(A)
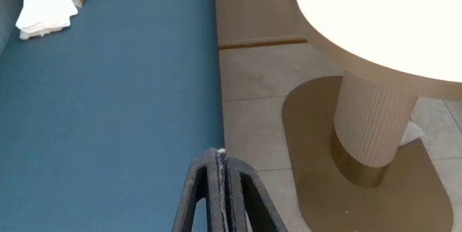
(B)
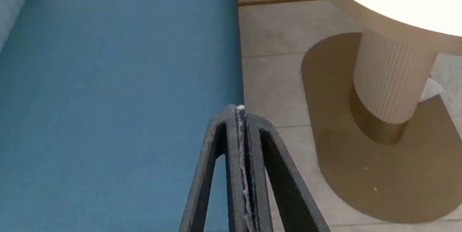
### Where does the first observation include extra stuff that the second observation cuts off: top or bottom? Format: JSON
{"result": "top"}

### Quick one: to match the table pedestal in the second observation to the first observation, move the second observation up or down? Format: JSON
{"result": "down"}

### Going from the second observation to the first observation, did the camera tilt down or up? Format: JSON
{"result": "up"}

